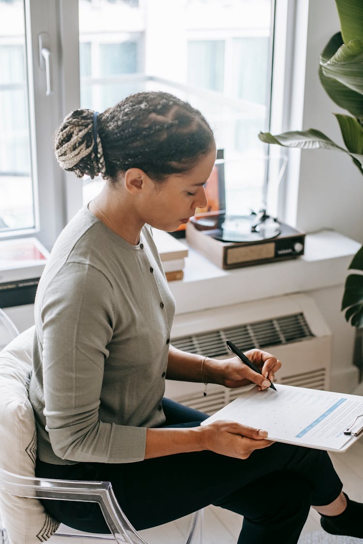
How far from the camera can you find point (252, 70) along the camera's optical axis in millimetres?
2303

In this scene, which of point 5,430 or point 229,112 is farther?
point 229,112

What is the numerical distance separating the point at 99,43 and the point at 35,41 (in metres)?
0.24

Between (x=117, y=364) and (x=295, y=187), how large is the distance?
1292mm

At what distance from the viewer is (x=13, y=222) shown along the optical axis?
6.89 ft

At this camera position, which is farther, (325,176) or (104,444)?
(325,176)

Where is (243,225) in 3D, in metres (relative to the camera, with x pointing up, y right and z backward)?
(0.15, 0.20, -2.15)

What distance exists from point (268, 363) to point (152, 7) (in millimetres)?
1275

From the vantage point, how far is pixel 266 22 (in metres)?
2.23

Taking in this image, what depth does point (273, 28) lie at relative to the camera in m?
2.21

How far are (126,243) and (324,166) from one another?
1262 mm

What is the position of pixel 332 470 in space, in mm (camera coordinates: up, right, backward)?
(-423, 320, -1391)

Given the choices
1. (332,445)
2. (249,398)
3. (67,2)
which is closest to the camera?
(332,445)

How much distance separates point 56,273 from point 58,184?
979mm

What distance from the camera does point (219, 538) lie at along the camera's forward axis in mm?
1783

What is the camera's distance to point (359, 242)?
2449mm

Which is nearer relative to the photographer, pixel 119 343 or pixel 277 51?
pixel 119 343

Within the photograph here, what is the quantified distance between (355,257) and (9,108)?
112 centimetres

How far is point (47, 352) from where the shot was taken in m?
1.07

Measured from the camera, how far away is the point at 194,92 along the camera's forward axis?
7.43ft

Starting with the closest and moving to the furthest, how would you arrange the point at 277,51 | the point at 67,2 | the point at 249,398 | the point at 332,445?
1. the point at 332,445
2. the point at 249,398
3. the point at 67,2
4. the point at 277,51

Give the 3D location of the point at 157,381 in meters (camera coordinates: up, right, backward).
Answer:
(-0.22, -0.05, -1.29)

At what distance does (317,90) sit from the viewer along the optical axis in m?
2.18
